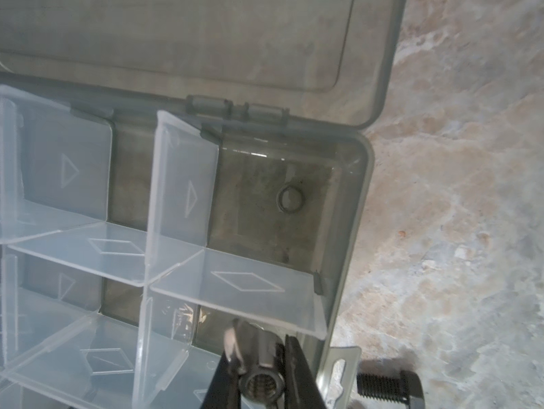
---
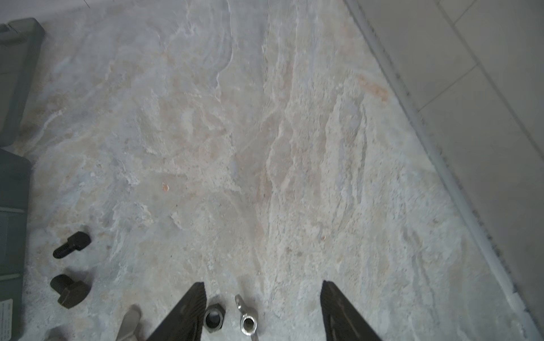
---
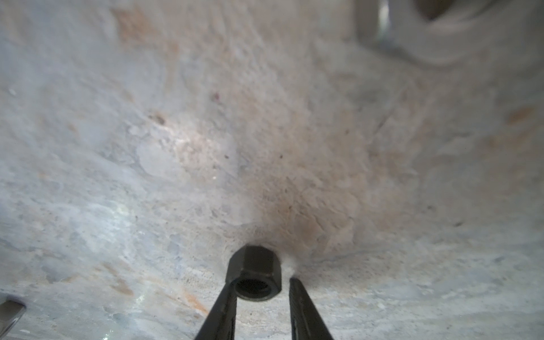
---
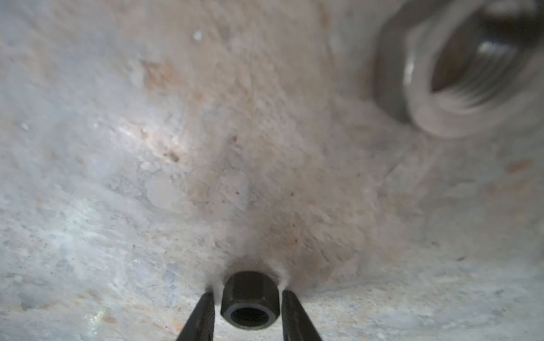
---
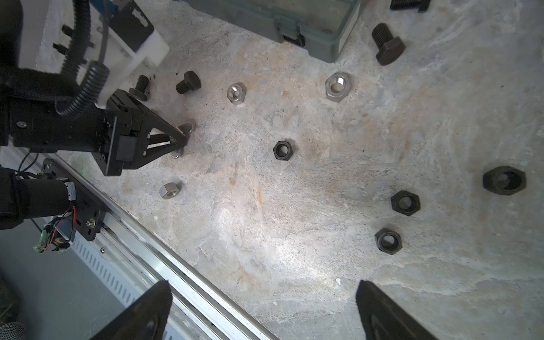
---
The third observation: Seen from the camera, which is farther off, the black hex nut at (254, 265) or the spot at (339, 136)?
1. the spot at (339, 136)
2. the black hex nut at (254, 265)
2
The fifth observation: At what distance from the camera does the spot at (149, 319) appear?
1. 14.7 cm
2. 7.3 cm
2
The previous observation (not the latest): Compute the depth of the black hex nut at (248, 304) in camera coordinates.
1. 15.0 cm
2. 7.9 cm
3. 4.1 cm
2
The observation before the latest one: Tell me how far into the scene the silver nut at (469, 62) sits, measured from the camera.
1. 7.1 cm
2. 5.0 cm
2
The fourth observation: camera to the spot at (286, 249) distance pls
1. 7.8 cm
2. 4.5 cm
1
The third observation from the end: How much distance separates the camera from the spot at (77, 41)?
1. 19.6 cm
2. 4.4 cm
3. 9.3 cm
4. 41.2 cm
2
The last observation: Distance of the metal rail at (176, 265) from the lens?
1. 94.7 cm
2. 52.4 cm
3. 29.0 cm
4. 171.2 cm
3
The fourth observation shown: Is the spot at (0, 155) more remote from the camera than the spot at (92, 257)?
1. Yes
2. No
2
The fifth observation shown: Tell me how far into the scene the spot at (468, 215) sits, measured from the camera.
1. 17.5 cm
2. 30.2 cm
1
